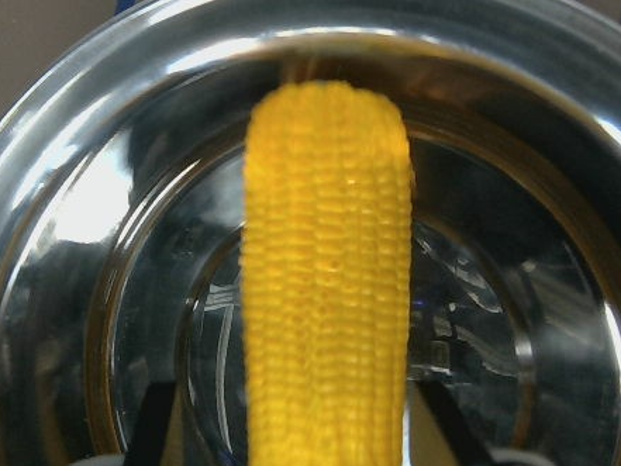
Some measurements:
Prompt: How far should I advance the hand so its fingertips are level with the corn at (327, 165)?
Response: approx. 4.4 centimeters

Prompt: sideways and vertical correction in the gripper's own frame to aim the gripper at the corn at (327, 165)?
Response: 1.4 centimeters to the right; 5.8 centimeters up

